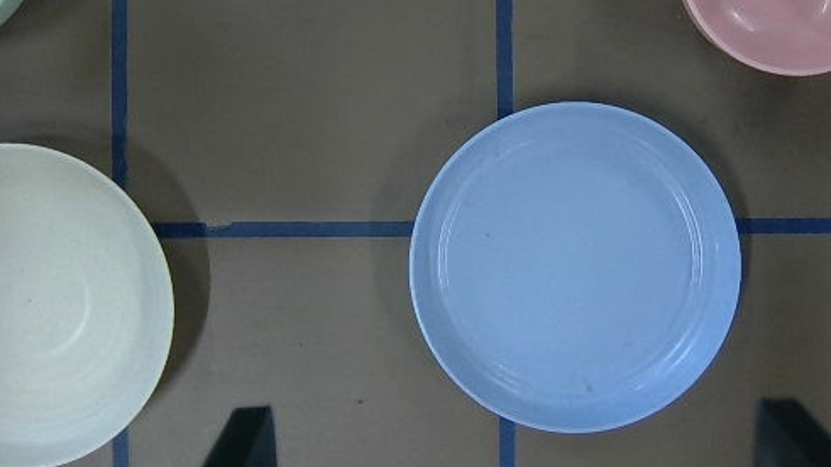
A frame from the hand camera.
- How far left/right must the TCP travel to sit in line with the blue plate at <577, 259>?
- For the fingers to line up with the blue plate at <577, 259>, the hand should shift 67 mm to the right.
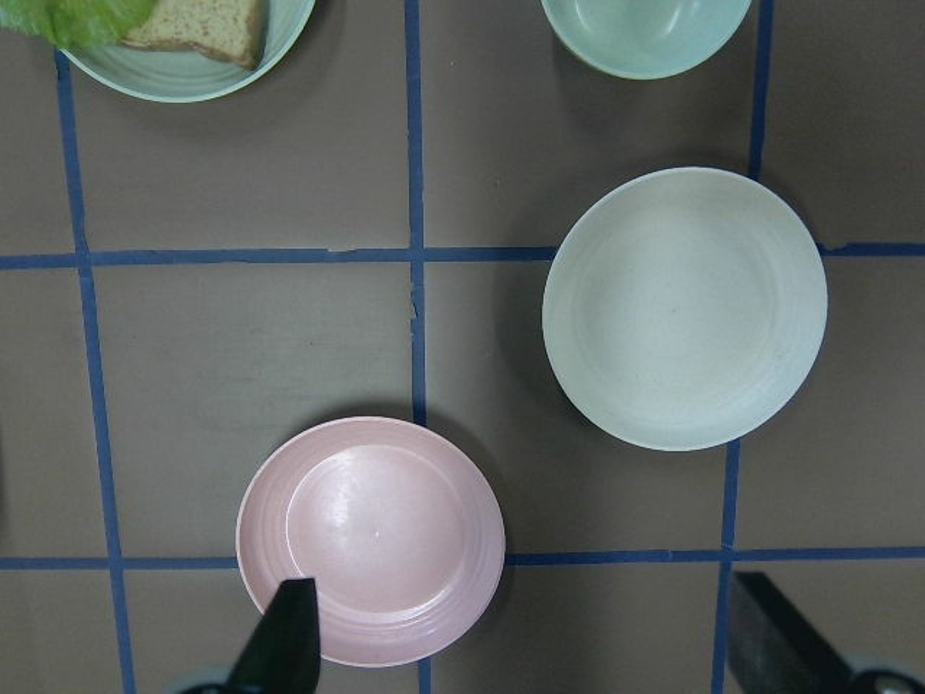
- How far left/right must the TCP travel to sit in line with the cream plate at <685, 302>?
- For the fingers to line up with the cream plate at <685, 302>, the hand should shift 149 mm to the right.
